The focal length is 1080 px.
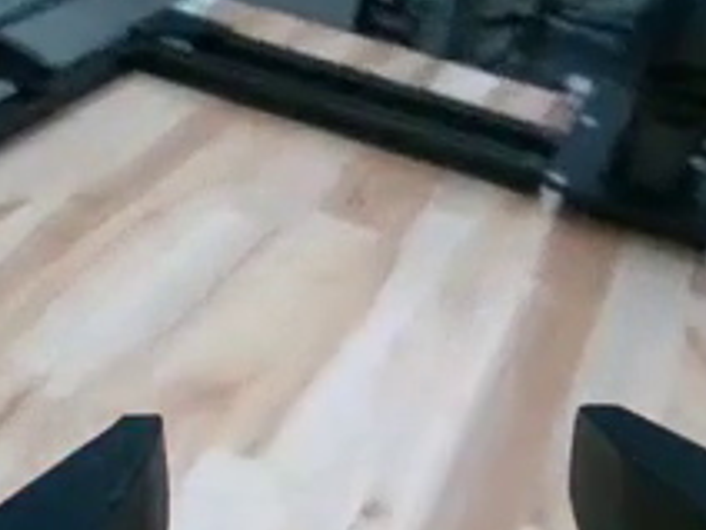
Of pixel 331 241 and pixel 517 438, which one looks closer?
pixel 517 438

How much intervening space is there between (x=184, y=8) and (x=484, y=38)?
1933 millimetres

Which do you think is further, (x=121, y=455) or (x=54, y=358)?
(x=54, y=358)

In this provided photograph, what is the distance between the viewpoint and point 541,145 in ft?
2.47

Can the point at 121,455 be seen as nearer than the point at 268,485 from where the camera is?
Yes

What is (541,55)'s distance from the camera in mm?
2791

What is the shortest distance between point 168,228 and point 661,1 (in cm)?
31.3

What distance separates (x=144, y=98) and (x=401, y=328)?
0.29m

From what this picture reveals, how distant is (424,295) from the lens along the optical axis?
59.0cm

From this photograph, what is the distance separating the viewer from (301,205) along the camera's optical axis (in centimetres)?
64.9

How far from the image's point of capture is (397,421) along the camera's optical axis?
493 mm

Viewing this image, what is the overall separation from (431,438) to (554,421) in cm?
6.5

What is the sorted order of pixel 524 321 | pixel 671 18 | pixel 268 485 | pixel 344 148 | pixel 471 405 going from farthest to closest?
1. pixel 344 148
2. pixel 671 18
3. pixel 524 321
4. pixel 471 405
5. pixel 268 485

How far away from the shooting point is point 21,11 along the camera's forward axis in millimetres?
3033

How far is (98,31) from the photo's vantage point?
300.7 cm

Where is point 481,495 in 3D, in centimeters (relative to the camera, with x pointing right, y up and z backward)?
(5.3, -9.7, -46.3)

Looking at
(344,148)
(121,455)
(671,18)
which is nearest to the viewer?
(121,455)

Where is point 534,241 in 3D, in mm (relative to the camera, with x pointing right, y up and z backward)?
(109, 14, -665)

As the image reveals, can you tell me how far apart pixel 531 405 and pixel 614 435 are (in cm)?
43.3

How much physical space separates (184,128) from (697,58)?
31.8 centimetres

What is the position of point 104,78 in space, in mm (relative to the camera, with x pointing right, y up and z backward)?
(-174, 130, -742)

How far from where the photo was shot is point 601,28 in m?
2.89

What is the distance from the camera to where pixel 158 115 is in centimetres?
71.7
